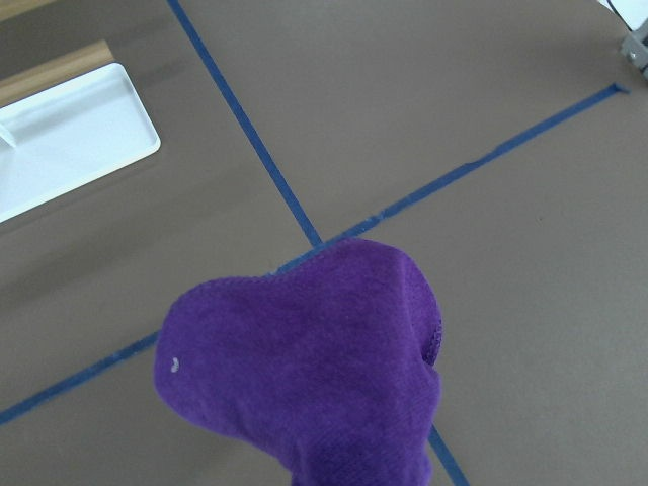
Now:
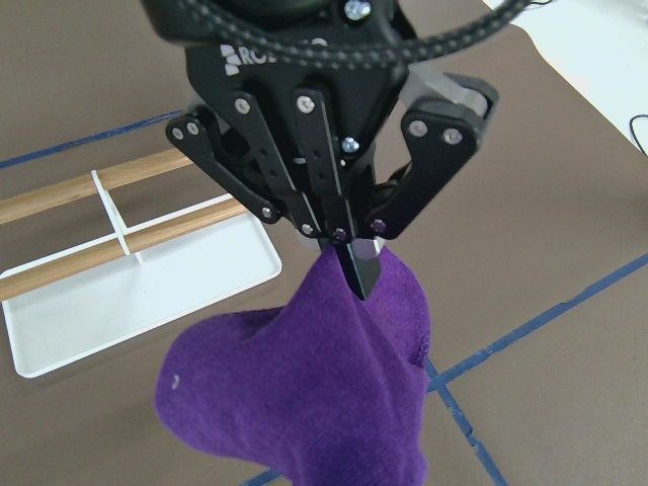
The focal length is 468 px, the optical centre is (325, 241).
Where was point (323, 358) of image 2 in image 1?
moved
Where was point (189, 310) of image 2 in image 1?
[64, 191]
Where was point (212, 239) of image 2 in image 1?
[89, 117]
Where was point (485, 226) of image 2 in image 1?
[391, 86]
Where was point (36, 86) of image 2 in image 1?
out of view
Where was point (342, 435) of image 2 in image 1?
moved
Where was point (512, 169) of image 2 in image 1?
[430, 21]
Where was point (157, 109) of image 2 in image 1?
out of view
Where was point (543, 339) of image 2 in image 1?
[441, 202]
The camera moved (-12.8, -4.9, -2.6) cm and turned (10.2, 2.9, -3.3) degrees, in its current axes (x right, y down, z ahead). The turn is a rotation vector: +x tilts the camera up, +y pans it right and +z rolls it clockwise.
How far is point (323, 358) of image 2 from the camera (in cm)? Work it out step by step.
Match in image 1: it moved, so can't triangulate
Depth by eye ≈ 17.1 cm
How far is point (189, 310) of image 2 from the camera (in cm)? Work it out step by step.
Match in image 1: (64, 191)
Lens distortion: small
With the camera's turn undone = (64, 191) rotated by (-10.2, -2.9, 3.3) degrees = (35, 258)
Disparity in x = 35 - 189 = -154 px
Pixels from centre = 35 - 325 = -290 px
Depth = (focal length × move right - pixels from centre × move ahead) / disparity = (468 × (-12.8) - (-290) × (-2.6)) / (-154) = (-5990.4 - 754) / (-154) = -6744.4 / (-154) = 43.8 cm
